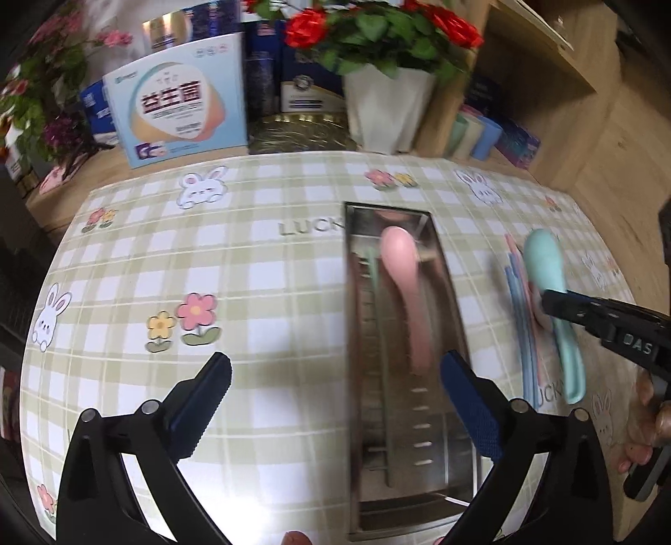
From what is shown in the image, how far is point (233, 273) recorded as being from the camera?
0.791 feet

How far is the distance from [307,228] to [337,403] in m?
0.187

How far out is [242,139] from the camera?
1.403 ft

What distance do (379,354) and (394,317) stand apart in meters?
0.039

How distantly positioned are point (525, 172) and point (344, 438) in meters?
0.797

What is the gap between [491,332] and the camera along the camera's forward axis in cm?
23.1

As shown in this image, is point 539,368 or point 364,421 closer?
point 364,421

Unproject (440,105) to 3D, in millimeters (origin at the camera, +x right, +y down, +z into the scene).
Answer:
(190, -308, 354)

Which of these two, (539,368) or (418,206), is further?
(418,206)

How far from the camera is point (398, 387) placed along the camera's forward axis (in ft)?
0.637

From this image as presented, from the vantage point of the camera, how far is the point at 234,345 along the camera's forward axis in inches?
7.92

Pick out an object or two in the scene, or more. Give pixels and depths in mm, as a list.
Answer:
- checked tablecloth (260, 260): 253 mm
- metal tray (456, 336): 186 mm
- blue-and-white box (180, 103): 324 mm

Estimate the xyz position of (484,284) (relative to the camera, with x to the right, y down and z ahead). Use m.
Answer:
(0.176, 0.006, 0.266)

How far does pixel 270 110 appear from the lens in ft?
1.663

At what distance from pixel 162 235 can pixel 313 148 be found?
0.313 metres

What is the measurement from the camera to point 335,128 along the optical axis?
50.9 centimetres

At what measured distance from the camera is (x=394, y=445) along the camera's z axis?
0.545 ft

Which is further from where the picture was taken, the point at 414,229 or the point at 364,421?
the point at 414,229
